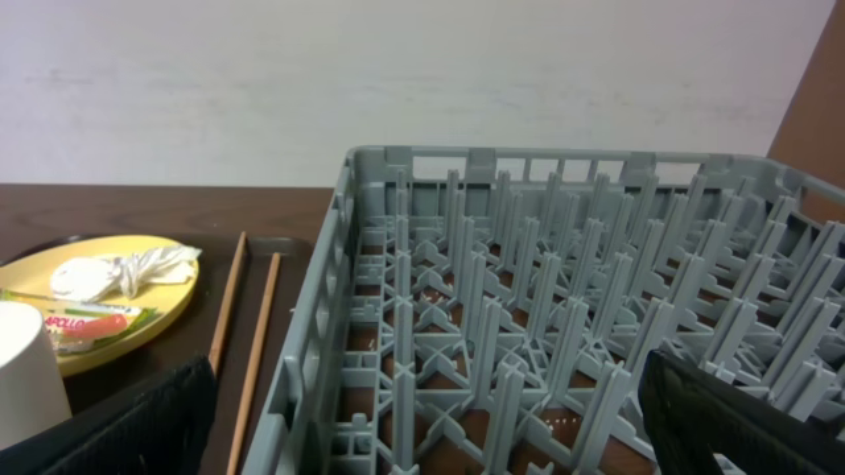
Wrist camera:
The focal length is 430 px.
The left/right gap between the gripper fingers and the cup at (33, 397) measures 21 cm to the left.
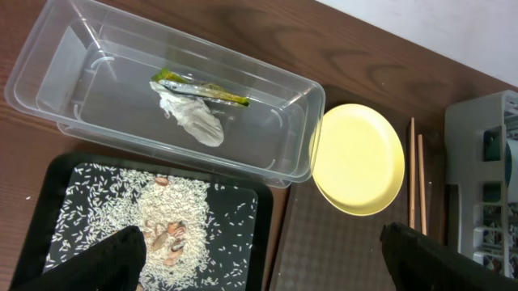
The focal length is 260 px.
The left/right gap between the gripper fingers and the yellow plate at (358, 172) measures 17 cm to the right.
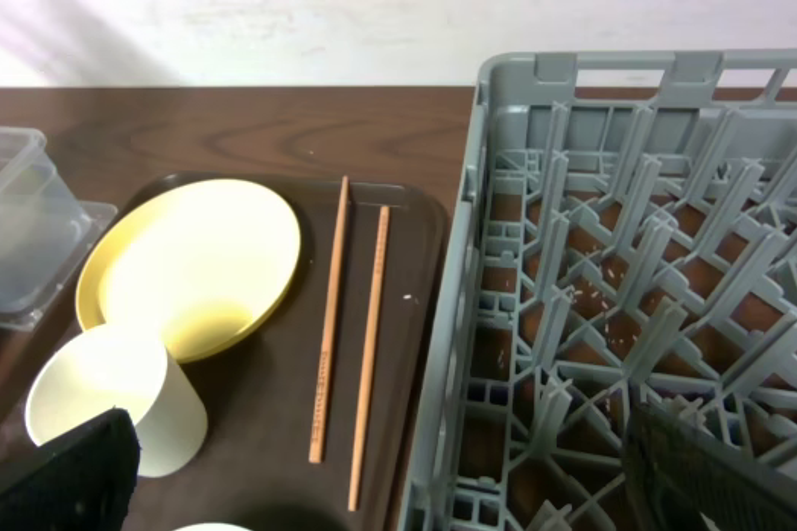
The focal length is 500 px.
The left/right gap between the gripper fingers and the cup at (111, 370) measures 15 cm to the left.
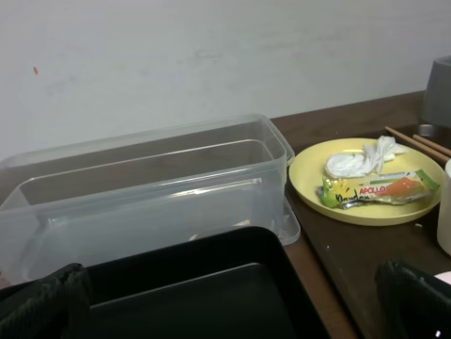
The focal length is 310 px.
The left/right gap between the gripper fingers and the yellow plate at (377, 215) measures 17 cm to the right.
